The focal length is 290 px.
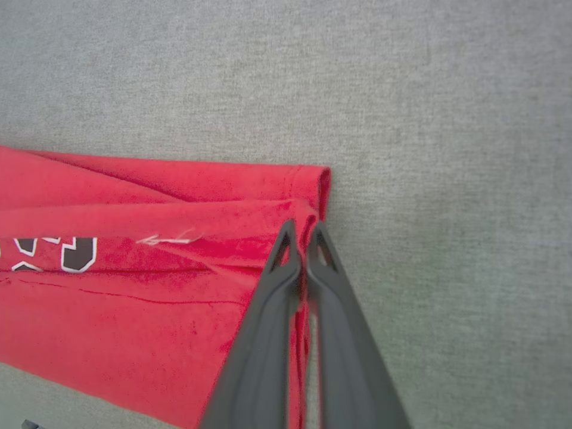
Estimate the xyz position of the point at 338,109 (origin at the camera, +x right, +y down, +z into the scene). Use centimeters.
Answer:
(2.7, -5.5, 15.1)

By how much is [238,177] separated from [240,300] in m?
0.063

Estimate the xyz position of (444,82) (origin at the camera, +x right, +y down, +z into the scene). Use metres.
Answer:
(0.077, -0.064, 0.137)

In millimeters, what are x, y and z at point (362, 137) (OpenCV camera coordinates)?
(39, -39, 145)

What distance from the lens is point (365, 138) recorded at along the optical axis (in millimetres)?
144

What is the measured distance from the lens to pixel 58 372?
0.193 m

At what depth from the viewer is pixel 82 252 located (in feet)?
0.629

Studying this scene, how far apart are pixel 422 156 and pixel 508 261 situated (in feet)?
0.195

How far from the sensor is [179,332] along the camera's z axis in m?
0.160

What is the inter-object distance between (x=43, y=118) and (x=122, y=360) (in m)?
0.190

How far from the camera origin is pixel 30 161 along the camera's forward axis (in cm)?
20.6

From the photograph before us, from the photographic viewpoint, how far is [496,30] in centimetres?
13.3

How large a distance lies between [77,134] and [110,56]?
0.062 m

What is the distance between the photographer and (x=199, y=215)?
0.150 metres

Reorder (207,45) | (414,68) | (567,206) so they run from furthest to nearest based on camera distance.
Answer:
1. (207,45)
2. (414,68)
3. (567,206)

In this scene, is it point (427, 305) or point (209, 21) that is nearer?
point (427, 305)

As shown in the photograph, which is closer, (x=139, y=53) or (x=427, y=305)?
(x=427, y=305)

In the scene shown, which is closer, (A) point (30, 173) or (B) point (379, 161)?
(B) point (379, 161)

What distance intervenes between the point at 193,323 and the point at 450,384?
0.128 m

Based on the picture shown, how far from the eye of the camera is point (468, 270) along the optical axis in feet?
0.411

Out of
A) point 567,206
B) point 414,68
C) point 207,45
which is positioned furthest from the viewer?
point 207,45

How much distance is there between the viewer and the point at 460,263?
12.6 cm
